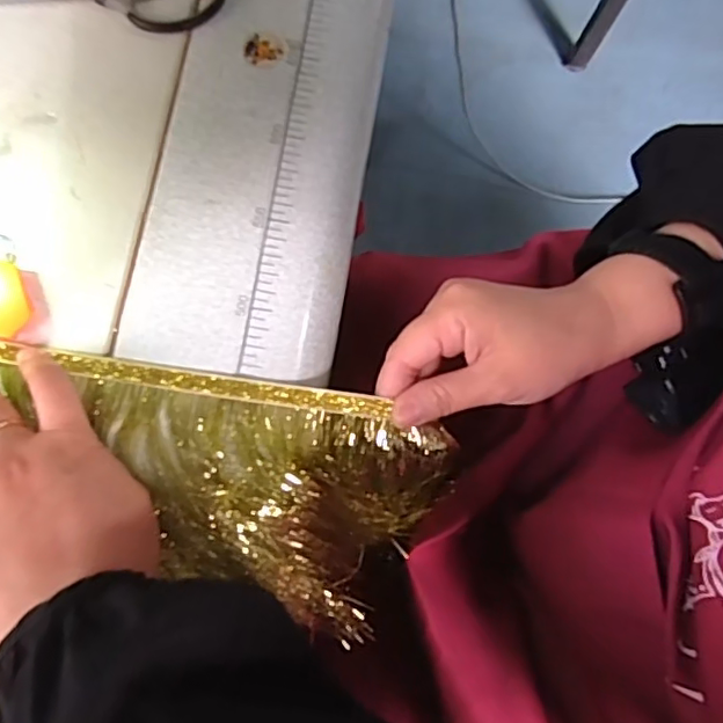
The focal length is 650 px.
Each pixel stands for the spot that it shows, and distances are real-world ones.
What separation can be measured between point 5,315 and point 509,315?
10.03 inches

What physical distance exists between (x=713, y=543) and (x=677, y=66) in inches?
44.42

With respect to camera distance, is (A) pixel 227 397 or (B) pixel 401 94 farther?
(B) pixel 401 94

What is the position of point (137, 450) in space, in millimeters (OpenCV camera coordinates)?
(-111, 43, 315)

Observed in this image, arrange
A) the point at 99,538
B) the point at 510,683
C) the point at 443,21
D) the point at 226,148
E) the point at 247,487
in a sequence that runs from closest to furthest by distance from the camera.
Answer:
1. the point at 99,538
2. the point at 247,487
3. the point at 226,148
4. the point at 510,683
5. the point at 443,21

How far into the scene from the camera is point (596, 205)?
3.588 feet

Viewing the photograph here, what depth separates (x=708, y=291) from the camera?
33.3 centimetres

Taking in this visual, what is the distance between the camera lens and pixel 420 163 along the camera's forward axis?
3.543 ft

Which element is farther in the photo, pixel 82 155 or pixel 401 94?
pixel 401 94

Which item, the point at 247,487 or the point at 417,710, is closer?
the point at 247,487

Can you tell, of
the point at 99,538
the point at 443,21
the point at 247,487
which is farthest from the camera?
the point at 443,21

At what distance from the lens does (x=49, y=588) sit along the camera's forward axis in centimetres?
23.8

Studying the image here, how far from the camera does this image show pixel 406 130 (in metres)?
1.085

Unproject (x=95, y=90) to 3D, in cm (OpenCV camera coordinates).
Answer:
(-15.0, -15.3, 35.3)

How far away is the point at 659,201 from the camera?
372 mm

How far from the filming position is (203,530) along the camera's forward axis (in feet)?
1.002

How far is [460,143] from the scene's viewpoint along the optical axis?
1.082m

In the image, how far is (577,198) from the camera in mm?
1093

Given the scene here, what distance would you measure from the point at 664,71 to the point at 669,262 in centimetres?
102.0

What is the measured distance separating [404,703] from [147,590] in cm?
24.2

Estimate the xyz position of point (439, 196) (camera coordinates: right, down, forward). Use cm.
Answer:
(12.7, -27.4, 108.4)

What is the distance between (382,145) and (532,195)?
25.9 cm

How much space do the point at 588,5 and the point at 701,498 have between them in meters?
1.067
